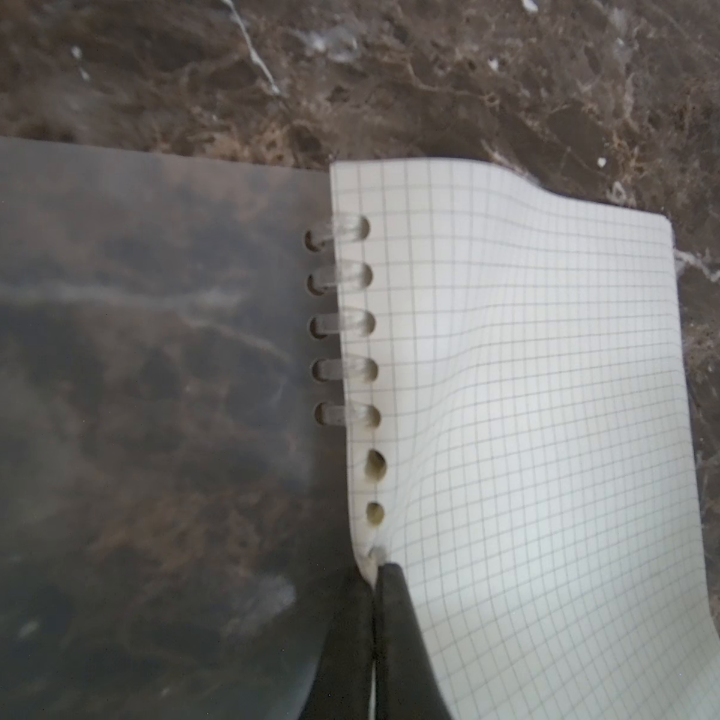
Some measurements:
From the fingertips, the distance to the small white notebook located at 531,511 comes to 2.1 in.
